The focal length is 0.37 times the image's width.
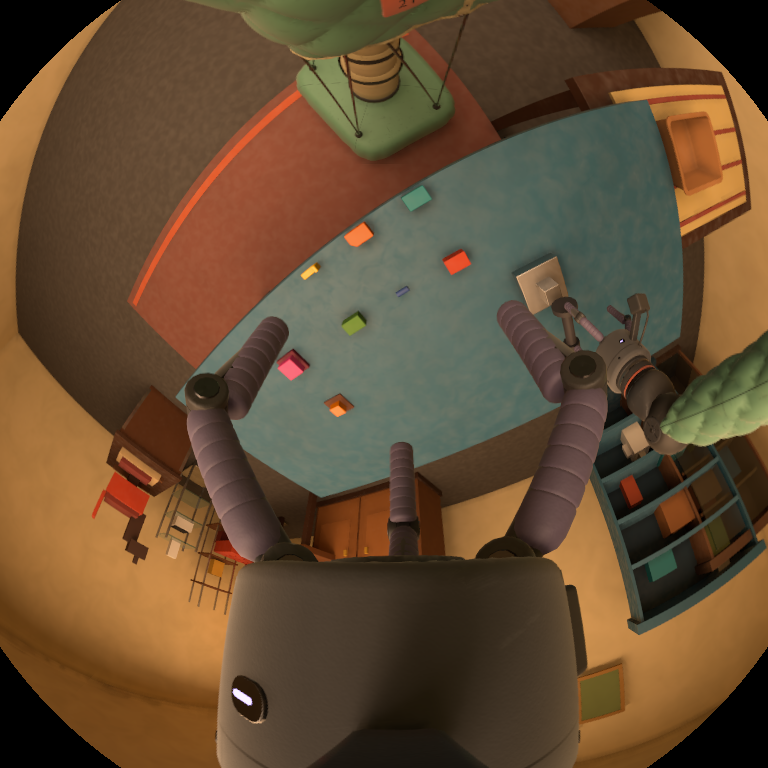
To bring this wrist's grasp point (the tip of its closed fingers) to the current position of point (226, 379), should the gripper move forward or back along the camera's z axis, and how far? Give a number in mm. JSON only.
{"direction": "back", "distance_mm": 52}

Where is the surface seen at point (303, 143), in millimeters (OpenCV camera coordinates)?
(-337, -1007, 836)

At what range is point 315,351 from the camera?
2.068ft

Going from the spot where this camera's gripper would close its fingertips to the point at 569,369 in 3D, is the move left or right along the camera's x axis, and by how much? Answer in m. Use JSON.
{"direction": "right", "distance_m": 0.045}

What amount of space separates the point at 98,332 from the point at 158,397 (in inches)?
31.62

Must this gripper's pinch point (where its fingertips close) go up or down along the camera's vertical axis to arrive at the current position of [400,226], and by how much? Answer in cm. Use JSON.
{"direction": "up", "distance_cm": 27.6}

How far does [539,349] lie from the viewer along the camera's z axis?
0.077 metres

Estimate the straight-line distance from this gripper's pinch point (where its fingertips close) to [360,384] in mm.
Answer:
569

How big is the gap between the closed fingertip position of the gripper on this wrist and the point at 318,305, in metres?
0.474

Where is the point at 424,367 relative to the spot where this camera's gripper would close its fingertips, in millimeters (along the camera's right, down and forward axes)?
(90, -33, 527)

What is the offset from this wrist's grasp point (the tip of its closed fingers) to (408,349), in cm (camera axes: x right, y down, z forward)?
(4.9, -7.2, 49.5)

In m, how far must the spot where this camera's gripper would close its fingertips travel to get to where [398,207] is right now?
0.423

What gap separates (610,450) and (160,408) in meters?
3.615

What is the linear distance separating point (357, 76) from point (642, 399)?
3.041 feet

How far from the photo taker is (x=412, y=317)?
1.873ft

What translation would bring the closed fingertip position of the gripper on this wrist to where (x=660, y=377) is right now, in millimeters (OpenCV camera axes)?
(344, -3, 102)

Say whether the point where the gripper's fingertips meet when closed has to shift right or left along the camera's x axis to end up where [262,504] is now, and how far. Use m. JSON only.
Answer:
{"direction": "left", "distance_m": 0.034}

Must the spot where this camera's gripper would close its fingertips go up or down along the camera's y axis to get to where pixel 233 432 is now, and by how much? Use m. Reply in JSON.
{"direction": "down", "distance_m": 0.019}

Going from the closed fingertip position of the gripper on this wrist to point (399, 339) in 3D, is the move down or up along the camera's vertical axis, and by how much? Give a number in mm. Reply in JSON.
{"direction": "up", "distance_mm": 92}

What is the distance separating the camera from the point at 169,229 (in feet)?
3.334
